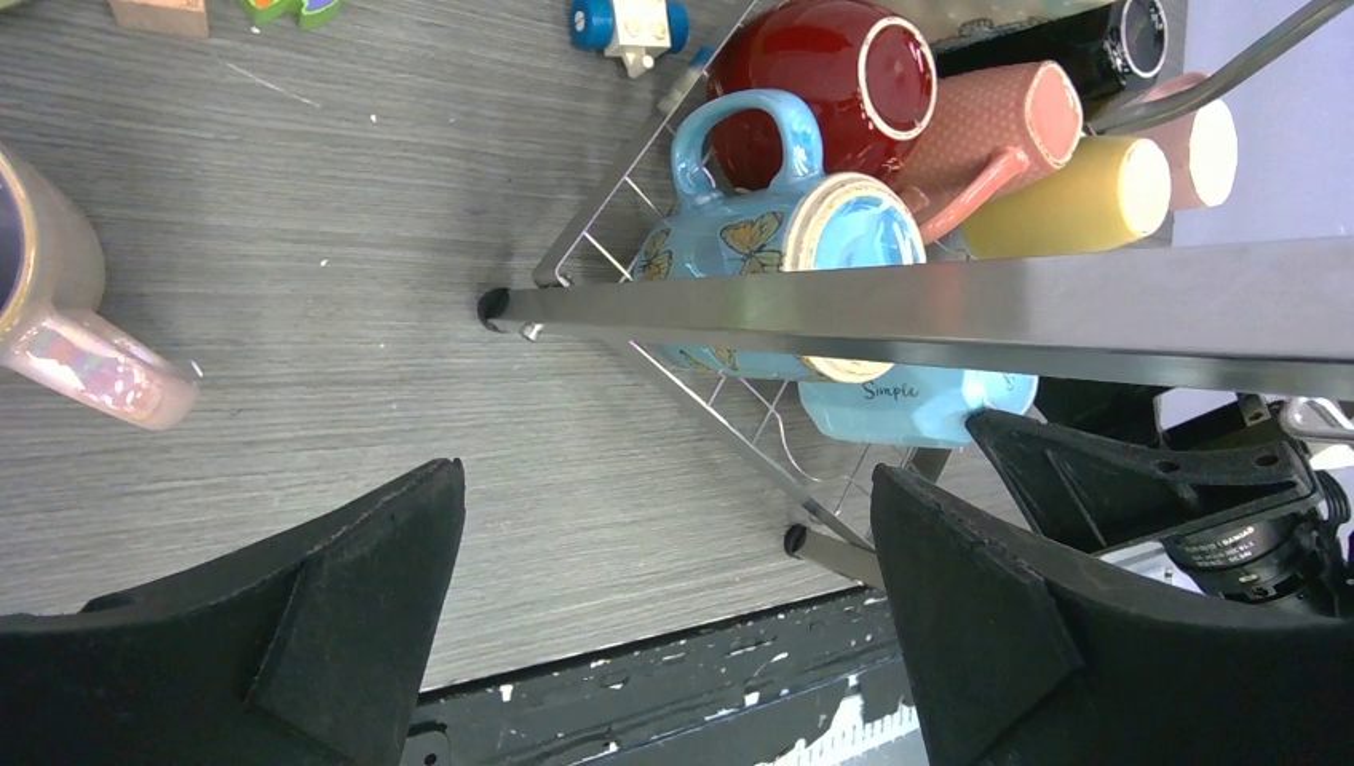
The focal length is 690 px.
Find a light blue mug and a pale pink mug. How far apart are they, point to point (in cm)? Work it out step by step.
Light blue mug: at (909, 407), depth ~ 35.0 cm
Pale pink mug: at (1003, 134), depth ~ 35.3 cm
Offset across the image ~ 14.9 cm
Depth offset = 35.3 - 35.0 = 0.3 cm
Straight-line distance = sqrt(offset across the image**2 + depth offset**2) = sqrt(14.9**2 + 0.3**2) = 14.9 cm
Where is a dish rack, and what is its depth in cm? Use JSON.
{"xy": [1027, 315], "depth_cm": 11.3}
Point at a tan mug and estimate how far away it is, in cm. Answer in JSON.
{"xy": [63, 347], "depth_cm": 19.2}
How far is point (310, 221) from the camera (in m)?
0.31
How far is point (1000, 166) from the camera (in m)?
0.36
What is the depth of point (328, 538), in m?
0.10
